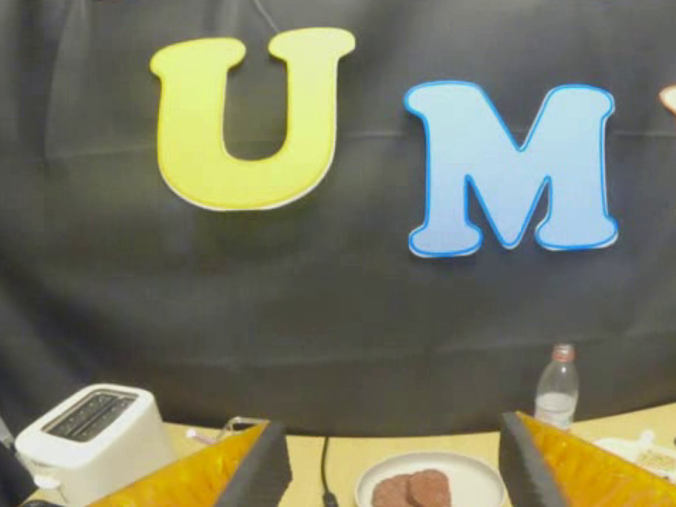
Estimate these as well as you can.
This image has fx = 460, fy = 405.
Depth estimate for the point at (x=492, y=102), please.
65.0cm

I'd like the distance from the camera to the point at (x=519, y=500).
10.7cm

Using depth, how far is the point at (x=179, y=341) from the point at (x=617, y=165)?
80.8cm

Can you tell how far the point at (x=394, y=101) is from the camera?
65.4cm

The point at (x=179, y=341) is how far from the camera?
73.3cm

